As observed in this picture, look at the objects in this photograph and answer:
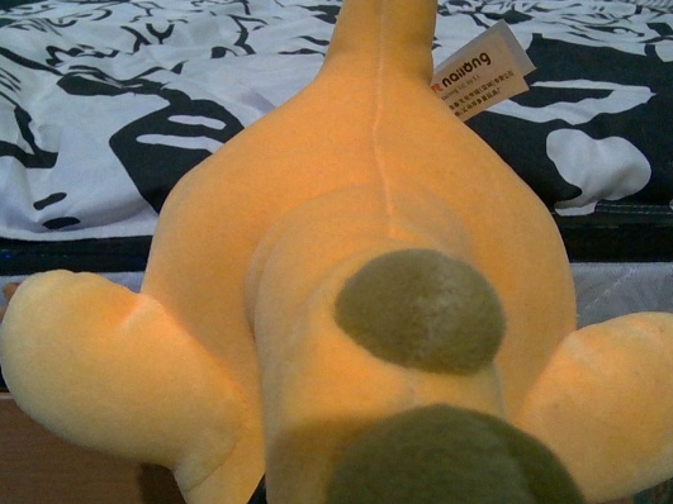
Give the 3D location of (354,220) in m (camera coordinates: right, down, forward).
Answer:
(0.003, -0.005, 0.091)

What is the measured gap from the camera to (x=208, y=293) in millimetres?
108

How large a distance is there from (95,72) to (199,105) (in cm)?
14.9

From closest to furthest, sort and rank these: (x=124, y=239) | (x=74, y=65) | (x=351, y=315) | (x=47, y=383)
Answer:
(x=351, y=315), (x=47, y=383), (x=124, y=239), (x=74, y=65)

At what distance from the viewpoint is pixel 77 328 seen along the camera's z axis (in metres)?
0.101

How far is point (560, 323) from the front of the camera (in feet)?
0.398

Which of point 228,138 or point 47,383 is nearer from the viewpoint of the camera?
point 47,383

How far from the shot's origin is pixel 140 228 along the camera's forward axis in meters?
0.224

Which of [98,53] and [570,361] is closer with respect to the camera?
[570,361]

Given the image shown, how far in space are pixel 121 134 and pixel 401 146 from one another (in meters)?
0.184

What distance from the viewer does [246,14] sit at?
33.81 inches

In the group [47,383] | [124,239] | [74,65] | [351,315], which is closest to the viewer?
[351,315]

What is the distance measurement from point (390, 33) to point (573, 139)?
148mm

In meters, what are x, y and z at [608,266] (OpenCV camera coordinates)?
(0.129, 0.007, 0.245)

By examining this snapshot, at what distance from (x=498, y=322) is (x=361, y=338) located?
0.017 metres

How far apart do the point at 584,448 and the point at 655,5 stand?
3.375 ft

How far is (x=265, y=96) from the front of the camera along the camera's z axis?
28.3 cm

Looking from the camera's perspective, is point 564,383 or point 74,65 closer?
point 564,383

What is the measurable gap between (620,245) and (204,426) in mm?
219

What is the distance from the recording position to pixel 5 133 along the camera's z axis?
0.237 metres

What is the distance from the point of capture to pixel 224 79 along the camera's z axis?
0.331m

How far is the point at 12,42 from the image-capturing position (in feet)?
1.298

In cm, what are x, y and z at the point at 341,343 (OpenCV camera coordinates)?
(0.1, 1.1, 6.2)
